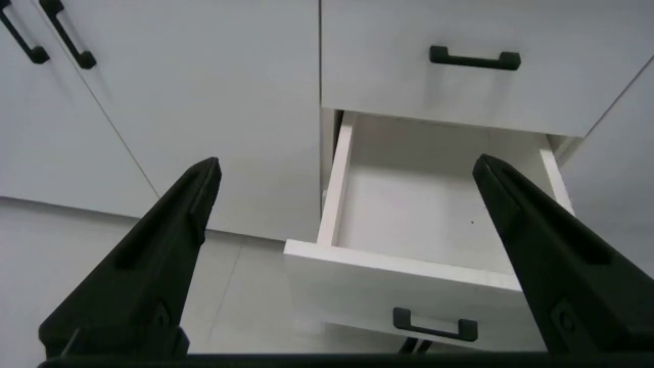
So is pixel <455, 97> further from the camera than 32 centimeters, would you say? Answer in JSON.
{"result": true}

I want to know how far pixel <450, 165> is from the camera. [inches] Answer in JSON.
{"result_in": 25.5}

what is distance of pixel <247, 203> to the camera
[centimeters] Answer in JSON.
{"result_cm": 70.3}

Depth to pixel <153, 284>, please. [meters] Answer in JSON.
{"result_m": 0.076}

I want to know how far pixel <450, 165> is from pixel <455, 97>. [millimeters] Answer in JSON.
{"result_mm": 234}

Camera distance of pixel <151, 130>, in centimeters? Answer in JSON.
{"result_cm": 58.4}

